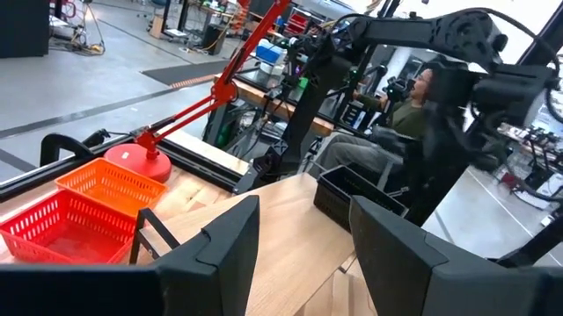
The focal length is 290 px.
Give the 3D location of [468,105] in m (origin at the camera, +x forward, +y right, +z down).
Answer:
(0.429, 0.282, -0.083)

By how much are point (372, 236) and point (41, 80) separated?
3485mm

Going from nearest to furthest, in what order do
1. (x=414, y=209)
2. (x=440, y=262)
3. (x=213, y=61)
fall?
(x=440, y=262), (x=414, y=209), (x=213, y=61)

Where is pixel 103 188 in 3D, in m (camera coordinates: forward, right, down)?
(0.578, -0.368, 0.058)

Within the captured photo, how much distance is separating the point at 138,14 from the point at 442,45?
23.441 ft

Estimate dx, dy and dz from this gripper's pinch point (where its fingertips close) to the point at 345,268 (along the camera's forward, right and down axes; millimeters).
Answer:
(553, 135, 233)

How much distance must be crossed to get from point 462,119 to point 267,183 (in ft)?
1.472

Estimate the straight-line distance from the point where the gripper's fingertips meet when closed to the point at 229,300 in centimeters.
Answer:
5.2

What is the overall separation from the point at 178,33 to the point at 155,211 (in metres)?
5.821

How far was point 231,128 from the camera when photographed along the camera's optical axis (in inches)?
93.49

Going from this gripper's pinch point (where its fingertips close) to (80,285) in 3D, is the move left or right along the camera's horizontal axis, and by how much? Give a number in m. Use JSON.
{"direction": "left", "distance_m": 0.034}

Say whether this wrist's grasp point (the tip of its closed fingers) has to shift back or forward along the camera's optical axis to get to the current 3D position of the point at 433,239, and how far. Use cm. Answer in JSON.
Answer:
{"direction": "back", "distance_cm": 4.0}

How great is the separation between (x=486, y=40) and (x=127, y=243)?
0.628m

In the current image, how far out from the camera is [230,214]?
0.085m

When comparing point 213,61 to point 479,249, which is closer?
point 479,249

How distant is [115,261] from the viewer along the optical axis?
43.4 cm

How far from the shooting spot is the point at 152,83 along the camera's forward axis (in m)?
3.530

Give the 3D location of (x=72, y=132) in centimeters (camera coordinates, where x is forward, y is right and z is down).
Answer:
(212.1, -158.5, -20.5)

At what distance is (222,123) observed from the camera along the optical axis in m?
2.039

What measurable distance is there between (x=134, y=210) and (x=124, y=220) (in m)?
0.096

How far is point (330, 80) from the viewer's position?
590 millimetres

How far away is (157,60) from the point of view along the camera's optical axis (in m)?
4.327

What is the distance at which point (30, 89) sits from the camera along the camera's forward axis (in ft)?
7.913

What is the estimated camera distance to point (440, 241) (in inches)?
2.72

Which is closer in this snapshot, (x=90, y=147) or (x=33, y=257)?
(x=33, y=257)

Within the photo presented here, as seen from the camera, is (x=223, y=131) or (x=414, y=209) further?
(x=223, y=131)

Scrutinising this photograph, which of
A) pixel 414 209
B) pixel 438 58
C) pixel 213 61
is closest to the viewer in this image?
pixel 438 58
